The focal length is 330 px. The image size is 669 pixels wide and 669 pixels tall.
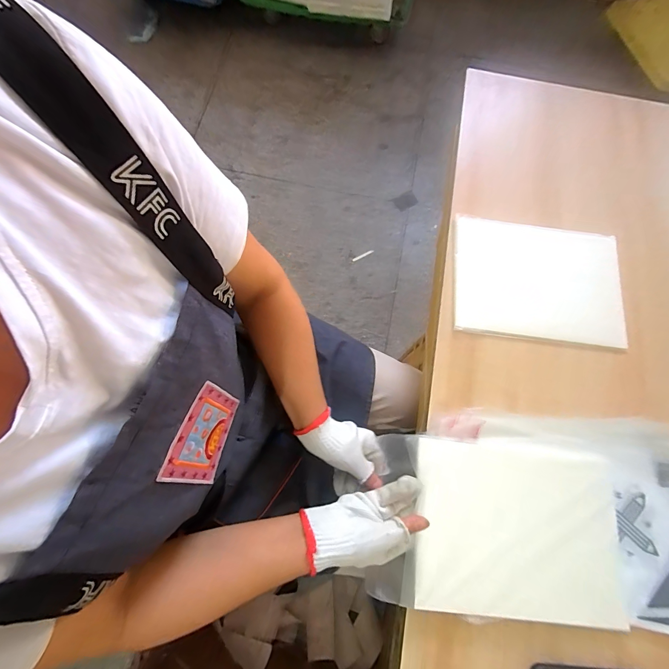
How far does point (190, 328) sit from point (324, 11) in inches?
78.25

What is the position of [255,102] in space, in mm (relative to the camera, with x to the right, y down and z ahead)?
(-399, -1164, 1683)

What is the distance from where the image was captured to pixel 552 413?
1.508 feet

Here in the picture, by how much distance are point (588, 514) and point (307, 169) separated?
1.538m

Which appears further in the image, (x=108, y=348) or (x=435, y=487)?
(x=435, y=487)

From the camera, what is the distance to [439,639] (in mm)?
395

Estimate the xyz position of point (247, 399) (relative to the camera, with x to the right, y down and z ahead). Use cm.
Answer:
(-10.7, 8.0, 41.1)

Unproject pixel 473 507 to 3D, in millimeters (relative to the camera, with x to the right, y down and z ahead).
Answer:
(175, 218, 422)

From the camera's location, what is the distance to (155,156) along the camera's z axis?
19.2 cm

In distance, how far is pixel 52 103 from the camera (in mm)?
154

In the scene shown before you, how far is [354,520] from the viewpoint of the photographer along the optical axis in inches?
14.70

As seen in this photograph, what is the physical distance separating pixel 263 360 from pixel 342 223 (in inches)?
46.18

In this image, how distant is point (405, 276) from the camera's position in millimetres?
1434

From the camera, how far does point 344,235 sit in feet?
4.773

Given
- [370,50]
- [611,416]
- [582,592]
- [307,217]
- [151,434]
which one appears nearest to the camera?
[151,434]

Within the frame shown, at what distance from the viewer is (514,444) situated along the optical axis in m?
0.449

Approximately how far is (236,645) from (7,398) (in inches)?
43.04

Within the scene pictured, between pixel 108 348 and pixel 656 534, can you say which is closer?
pixel 108 348

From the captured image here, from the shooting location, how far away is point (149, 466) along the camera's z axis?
0.241 meters

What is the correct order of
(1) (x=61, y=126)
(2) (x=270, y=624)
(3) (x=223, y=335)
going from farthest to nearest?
(2) (x=270, y=624) > (3) (x=223, y=335) > (1) (x=61, y=126)

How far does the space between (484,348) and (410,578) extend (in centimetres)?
31.3

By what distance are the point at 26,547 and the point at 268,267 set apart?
294mm

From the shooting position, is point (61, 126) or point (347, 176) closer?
point (61, 126)
